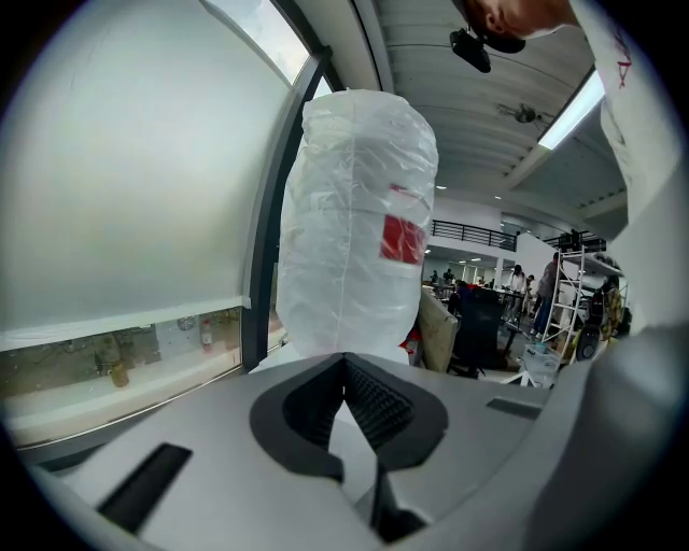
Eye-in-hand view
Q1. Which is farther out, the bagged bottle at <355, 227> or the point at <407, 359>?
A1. It's the point at <407, 359>.

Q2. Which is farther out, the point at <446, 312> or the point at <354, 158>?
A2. It's the point at <446, 312>.

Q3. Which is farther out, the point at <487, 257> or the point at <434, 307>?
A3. It's the point at <487, 257>.

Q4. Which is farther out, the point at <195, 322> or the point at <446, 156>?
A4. It's the point at <446, 156>.

